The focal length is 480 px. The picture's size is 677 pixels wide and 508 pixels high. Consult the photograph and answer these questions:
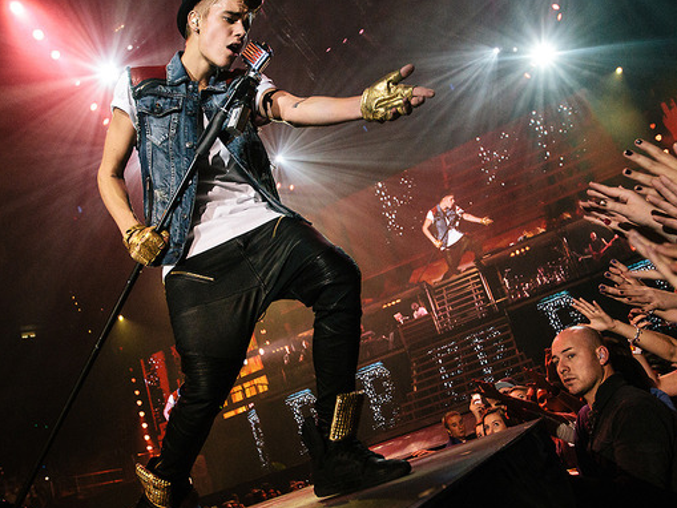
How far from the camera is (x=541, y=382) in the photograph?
5907mm

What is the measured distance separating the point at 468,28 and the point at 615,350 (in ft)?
41.4

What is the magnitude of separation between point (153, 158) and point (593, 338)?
10.1 feet

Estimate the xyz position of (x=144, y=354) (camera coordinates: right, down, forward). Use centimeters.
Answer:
(-670, 350, 1696)

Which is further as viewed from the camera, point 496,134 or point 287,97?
point 496,134

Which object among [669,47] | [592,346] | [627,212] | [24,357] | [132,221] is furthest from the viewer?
[669,47]

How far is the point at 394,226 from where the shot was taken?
60.5 ft

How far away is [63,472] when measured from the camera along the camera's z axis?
12.1 meters

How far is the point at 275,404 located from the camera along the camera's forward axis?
52.9 ft

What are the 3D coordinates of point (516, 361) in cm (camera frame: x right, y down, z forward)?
(473, 284, 1255)

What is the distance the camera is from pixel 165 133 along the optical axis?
7.12ft

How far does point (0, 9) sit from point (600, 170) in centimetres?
1516

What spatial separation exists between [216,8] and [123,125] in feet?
2.27

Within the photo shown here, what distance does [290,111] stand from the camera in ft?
7.25

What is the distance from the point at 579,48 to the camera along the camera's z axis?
15650mm

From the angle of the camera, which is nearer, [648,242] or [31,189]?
[648,242]

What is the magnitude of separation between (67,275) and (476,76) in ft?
44.9

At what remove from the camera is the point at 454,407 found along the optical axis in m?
12.7

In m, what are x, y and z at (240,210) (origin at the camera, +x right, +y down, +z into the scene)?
(-0.42, -0.18, 2.11)

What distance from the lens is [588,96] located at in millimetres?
16212

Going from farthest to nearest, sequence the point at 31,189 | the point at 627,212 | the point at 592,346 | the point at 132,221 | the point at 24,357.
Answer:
1. the point at 24,357
2. the point at 31,189
3. the point at 592,346
4. the point at 627,212
5. the point at 132,221

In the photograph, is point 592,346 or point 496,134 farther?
point 496,134

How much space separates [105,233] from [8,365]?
3775mm
